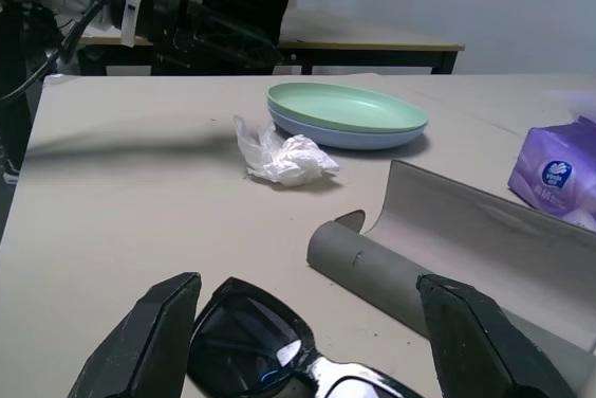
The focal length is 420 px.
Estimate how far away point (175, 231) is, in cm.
28.2
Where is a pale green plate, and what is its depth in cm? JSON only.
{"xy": [321, 105], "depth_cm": 53.3}
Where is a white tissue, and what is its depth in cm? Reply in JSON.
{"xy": [294, 161], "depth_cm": 34.6}
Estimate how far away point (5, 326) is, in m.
0.196
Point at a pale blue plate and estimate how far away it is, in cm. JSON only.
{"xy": [333, 138], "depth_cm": 42.1}
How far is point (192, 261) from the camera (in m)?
0.254
